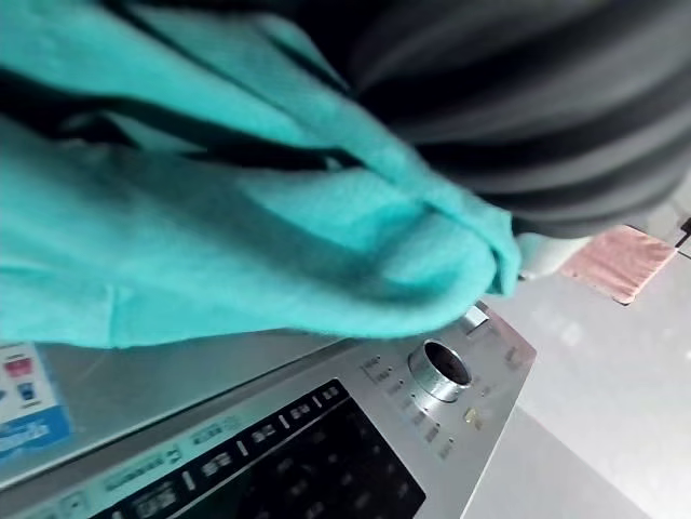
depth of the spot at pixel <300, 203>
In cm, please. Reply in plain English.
6.8cm or so.

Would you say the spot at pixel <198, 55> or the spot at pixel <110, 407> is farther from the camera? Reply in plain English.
The spot at pixel <110, 407>, it's more distant.

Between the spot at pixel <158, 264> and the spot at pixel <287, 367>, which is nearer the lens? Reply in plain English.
The spot at pixel <158, 264> is nearer the lens.

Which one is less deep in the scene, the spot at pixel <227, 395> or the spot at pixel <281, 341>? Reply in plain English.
The spot at pixel <227, 395>, by the look of it.

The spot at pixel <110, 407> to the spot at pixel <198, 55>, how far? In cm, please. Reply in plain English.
Straight line: 13.2cm.

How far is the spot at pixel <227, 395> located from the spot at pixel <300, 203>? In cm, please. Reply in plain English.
The distance is about 12.1cm.

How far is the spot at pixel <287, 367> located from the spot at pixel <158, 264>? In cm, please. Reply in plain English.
It comes to 13.1cm.

